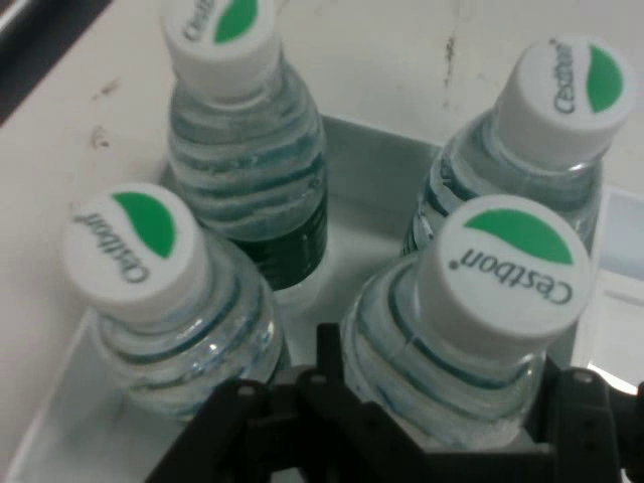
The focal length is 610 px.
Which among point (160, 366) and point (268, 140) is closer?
point (160, 366)

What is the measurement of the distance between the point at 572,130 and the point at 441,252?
0.175 ft

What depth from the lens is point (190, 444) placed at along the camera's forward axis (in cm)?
10.9

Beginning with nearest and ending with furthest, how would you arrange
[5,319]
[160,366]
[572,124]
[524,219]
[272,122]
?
[524,219]
[572,124]
[160,366]
[272,122]
[5,319]

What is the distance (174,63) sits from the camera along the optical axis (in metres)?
0.174

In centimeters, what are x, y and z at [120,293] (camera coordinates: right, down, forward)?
(-4.6, 1.2, 13.8)

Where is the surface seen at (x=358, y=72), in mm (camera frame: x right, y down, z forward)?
(23, -106, 385)

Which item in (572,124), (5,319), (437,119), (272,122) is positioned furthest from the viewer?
(437,119)

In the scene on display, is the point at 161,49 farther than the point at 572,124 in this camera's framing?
Yes

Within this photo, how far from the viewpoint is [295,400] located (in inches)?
5.24

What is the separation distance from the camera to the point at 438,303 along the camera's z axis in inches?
4.97

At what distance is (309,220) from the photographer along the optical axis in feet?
0.813

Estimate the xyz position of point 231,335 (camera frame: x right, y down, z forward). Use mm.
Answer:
(-27, 28, 179)

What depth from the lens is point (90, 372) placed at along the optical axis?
25.9 centimetres

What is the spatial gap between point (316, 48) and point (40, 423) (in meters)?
0.271

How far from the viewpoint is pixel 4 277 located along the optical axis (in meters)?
0.334

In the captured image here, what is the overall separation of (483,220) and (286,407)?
0.191 feet

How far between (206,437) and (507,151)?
111 millimetres

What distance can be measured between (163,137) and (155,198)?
0.233m

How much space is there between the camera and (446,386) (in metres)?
0.139

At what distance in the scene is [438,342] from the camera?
133 millimetres

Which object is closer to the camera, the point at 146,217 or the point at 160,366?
the point at 146,217

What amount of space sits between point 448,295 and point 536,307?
17mm
